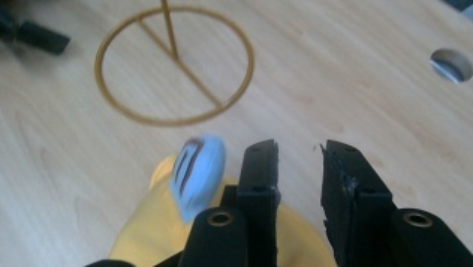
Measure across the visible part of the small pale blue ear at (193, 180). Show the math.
Physical size ≈ 3.9 cm
Endpoints: (182, 216), (209, 135)
Size in pixels = √((209 − 182)² + (216 − 135)²) = 85 px
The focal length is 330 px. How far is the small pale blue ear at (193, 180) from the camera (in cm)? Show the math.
Depth = focal length × physical size ÷ size in pixels = 330 × 3.9 ÷ 85 = 15.1 cm
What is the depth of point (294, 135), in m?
0.31
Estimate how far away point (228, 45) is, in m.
0.36
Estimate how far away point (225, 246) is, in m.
0.06
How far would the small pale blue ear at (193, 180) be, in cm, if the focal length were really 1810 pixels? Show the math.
Depth = focal length × physical size ÷ size in pixels = 1810 × 3.9 ÷ 85 = 83.0 cm
